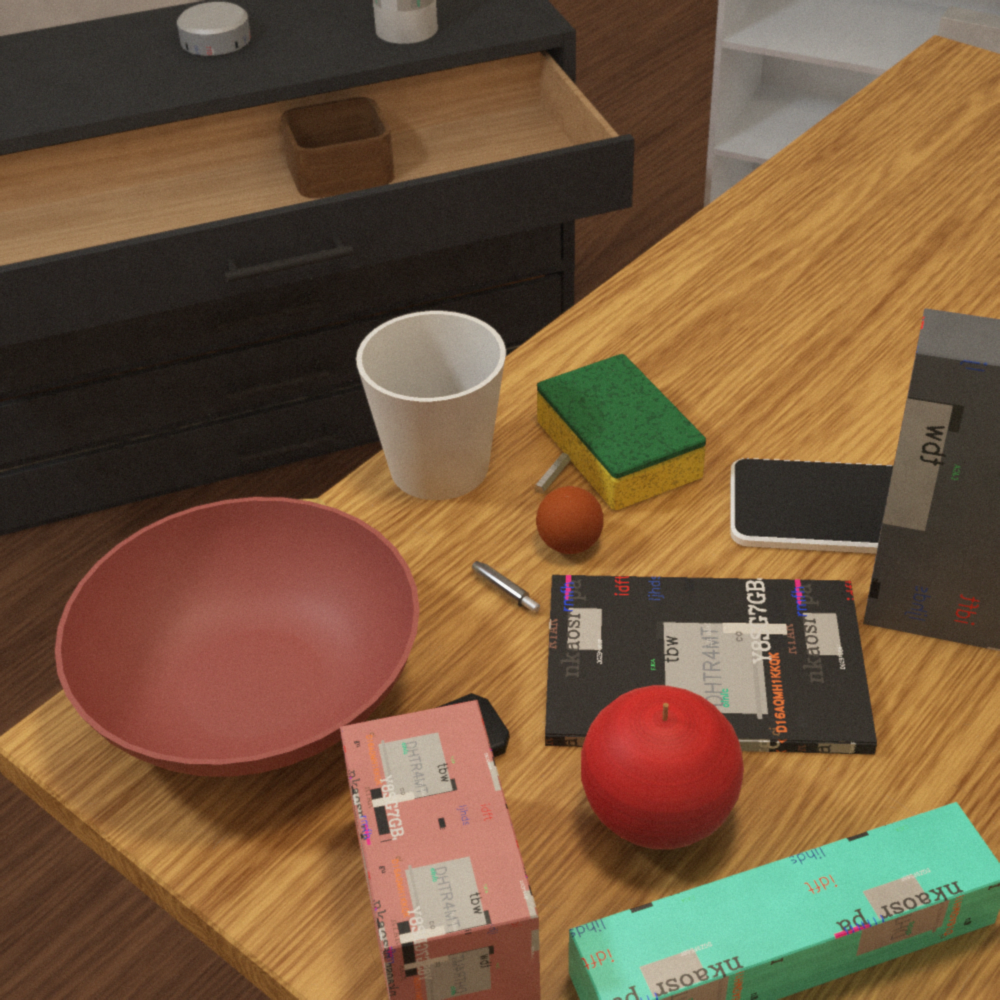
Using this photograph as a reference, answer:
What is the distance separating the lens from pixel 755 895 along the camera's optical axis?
67.0 cm

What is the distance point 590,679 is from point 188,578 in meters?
0.235

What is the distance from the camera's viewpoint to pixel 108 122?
1.706m

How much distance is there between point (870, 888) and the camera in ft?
2.202

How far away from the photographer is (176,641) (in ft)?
2.744

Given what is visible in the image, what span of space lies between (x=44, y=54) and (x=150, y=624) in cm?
122.5

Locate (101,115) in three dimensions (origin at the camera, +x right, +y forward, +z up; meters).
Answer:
(-0.455, 1.712, 0.439)

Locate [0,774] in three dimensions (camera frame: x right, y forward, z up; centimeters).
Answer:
(-57.5, 172.8, -31.6)

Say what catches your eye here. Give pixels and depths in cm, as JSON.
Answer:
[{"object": "cup", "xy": [439, 428], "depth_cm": 87.5}, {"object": "bowl", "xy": [238, 635], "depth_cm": 84.2}]

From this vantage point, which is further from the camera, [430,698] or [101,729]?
[430,698]

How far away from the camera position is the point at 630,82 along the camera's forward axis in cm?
292.4

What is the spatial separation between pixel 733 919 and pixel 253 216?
1097 millimetres

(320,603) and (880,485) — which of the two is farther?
(880,485)

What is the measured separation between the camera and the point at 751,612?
0.837 metres

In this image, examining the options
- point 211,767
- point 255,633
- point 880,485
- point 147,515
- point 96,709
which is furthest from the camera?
point 147,515

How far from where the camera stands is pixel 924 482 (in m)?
0.761

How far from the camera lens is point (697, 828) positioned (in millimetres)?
699

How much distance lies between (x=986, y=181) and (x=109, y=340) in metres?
1.114
